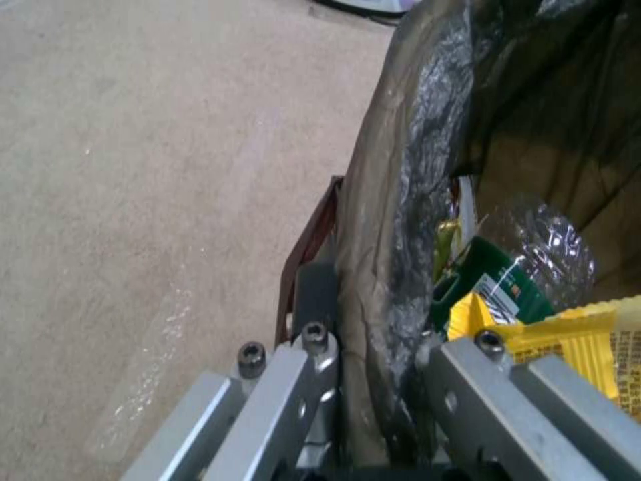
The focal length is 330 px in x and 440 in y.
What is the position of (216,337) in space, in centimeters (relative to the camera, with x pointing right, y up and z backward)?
(-13.3, -9.1, -41.8)

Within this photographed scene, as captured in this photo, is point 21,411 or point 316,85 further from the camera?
point 316,85

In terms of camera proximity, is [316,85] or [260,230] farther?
[316,85]

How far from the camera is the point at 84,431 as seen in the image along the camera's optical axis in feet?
1.128

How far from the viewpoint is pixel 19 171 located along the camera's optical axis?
534 millimetres

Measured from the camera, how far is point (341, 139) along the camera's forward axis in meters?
0.673

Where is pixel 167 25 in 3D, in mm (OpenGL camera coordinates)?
(-402, 429, -850)

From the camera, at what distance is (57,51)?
0.738 metres

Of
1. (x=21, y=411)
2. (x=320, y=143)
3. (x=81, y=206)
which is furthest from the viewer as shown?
(x=320, y=143)

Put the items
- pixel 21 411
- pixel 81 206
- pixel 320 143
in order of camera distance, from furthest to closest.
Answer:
pixel 320 143 > pixel 81 206 > pixel 21 411

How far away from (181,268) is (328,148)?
332 millimetres

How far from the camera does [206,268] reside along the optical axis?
1.553 ft

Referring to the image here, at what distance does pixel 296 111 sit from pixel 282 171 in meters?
0.161

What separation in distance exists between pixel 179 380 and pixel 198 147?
0.350m

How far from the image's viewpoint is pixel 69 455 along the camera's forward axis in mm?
331

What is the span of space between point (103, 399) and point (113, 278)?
134 mm

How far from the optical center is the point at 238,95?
72.0 centimetres

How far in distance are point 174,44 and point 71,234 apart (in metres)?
0.490

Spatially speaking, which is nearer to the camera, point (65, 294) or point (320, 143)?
point (65, 294)

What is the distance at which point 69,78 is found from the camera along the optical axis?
2.256 ft

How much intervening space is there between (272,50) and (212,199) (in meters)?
0.438

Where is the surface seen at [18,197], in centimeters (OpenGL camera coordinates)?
(-47.3, 5.3, -50.5)

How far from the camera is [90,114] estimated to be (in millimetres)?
632
